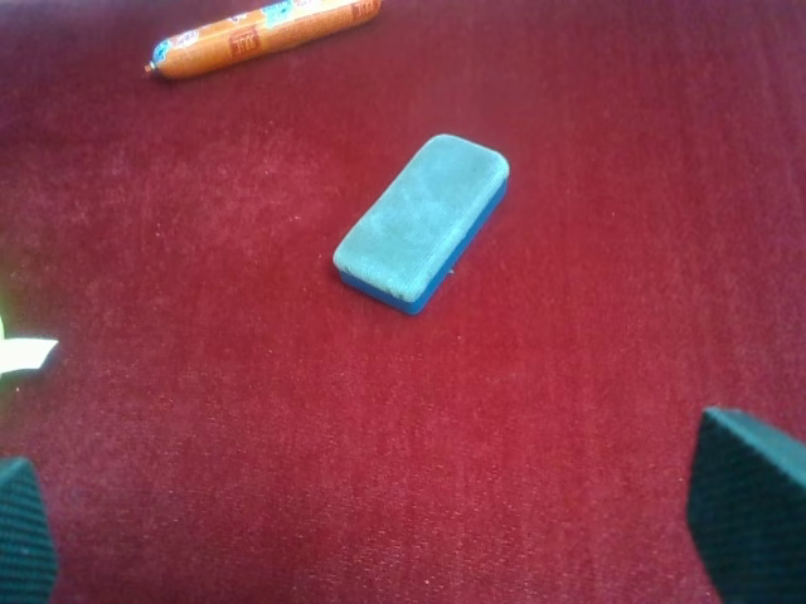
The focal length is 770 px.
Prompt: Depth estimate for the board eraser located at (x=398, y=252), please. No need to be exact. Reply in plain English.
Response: The camera sees the board eraser located at (x=398, y=252) at a depth of 421 millimeters.

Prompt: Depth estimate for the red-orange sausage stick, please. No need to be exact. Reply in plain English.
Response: The camera sees the red-orange sausage stick at a depth of 554 millimeters.

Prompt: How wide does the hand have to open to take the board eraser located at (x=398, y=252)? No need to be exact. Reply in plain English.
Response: A gripper closing on the board eraser located at (x=398, y=252) needs an opening of about 57 millimeters.

